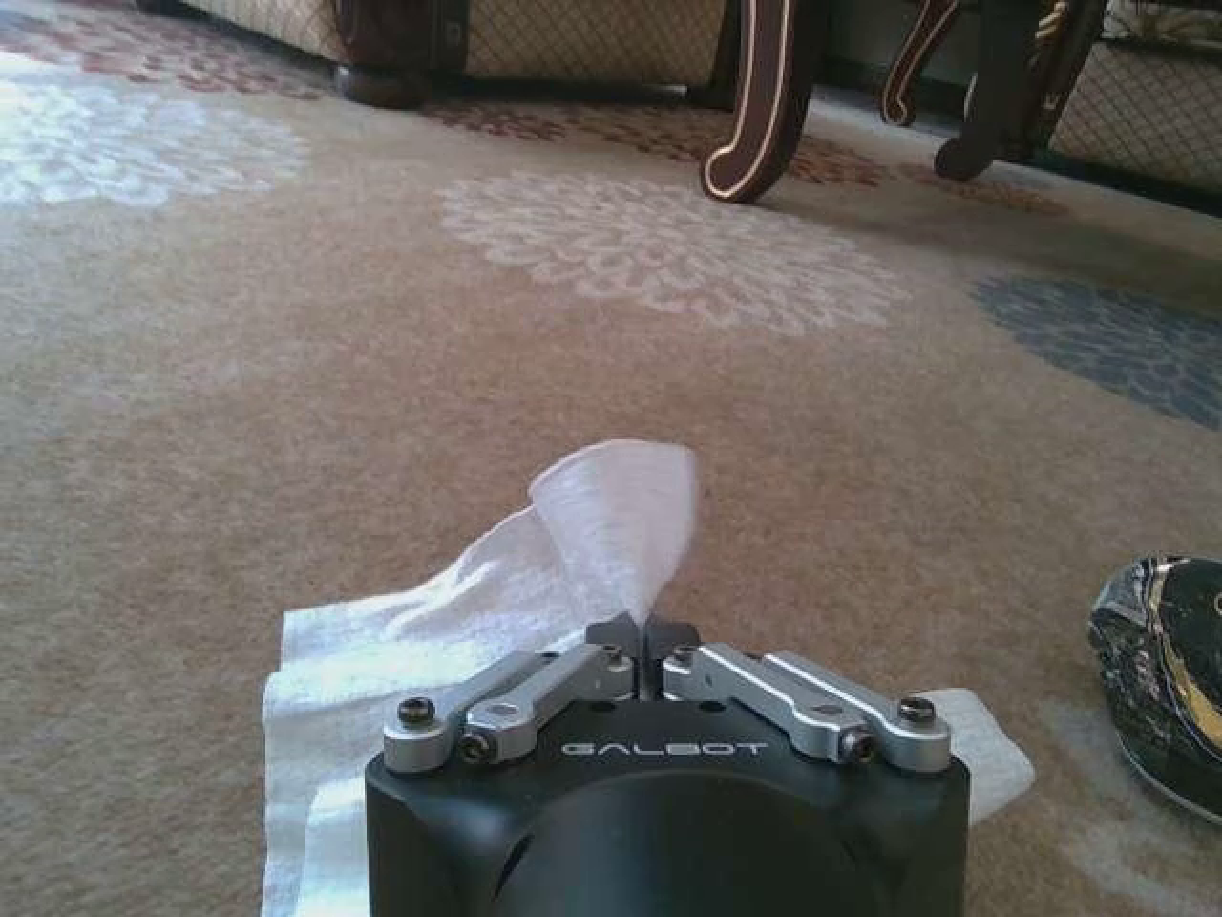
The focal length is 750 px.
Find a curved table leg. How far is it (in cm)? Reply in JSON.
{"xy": [783, 39], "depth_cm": 78.9}
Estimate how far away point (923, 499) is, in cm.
38.8
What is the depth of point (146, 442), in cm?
32.3
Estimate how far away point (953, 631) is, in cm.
30.5
